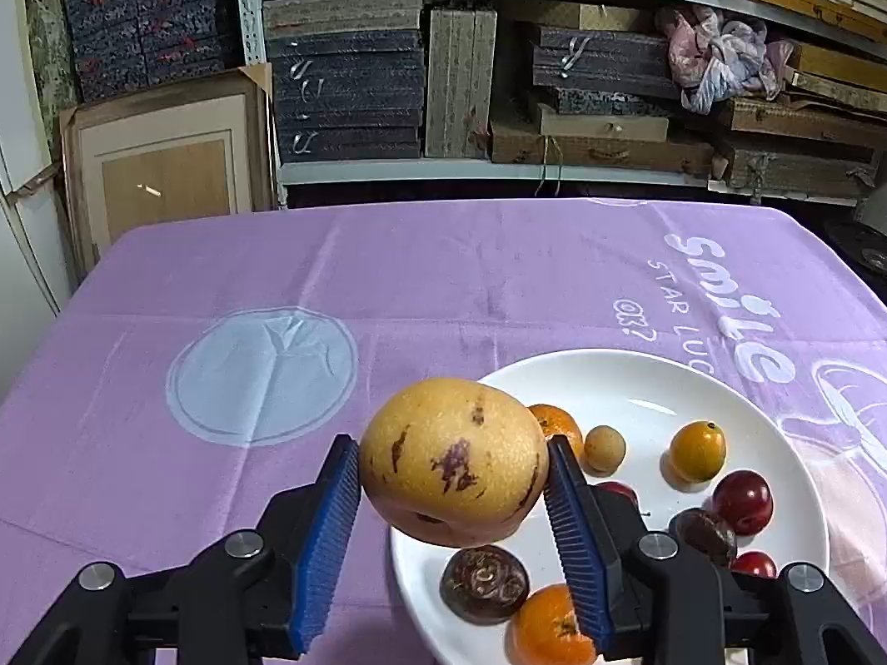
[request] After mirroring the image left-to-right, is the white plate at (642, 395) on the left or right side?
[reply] left
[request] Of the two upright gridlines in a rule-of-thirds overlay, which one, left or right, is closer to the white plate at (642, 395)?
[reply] right
